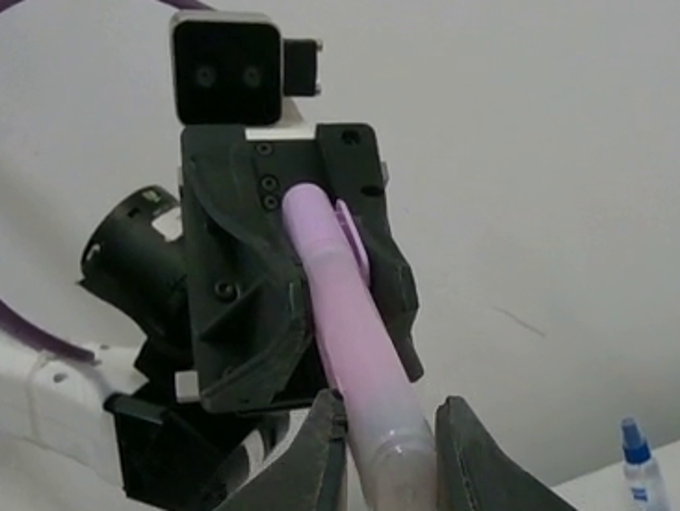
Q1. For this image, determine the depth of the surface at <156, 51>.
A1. ~75.6 centimetres

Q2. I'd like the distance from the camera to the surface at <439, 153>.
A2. ~79.0 centimetres

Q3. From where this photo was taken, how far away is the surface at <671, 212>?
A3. ~80.4 centimetres

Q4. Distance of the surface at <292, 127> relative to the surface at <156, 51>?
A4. ~50.6 centimetres

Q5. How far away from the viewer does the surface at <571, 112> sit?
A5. ~77.9 centimetres

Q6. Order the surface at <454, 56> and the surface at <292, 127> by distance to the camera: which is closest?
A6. The surface at <292, 127>

